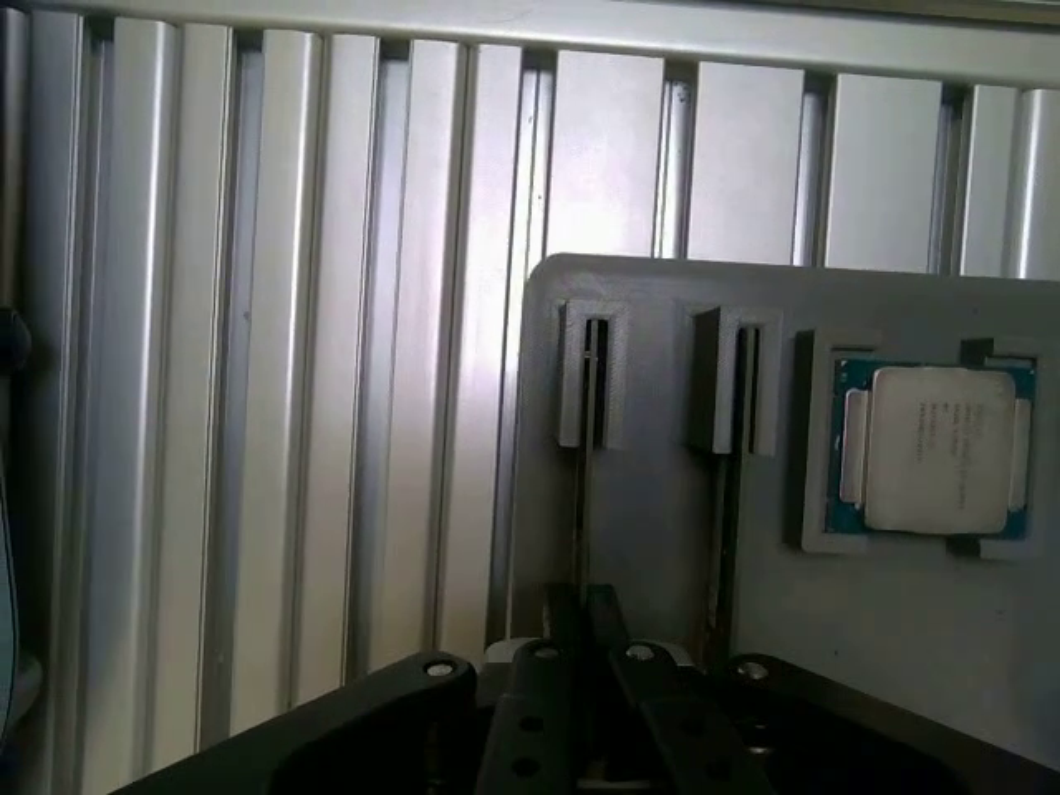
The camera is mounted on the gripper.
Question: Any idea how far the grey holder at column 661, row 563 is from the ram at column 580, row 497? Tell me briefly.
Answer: Estimated: 2.9 cm.

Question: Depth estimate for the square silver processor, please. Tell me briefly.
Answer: Looks like 16.3 cm.

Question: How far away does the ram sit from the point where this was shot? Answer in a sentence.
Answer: That's 17.2 cm.

